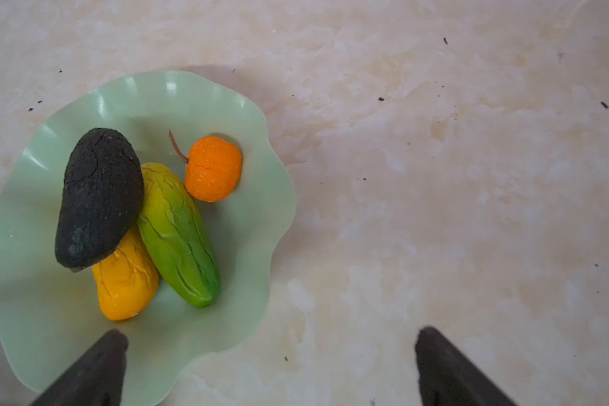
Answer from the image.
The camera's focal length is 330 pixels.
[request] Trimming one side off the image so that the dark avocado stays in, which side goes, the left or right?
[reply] right
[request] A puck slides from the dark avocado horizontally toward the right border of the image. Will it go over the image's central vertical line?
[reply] yes
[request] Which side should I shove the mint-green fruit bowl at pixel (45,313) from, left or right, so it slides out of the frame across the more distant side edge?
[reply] left
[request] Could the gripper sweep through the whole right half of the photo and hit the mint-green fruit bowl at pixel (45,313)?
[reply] no
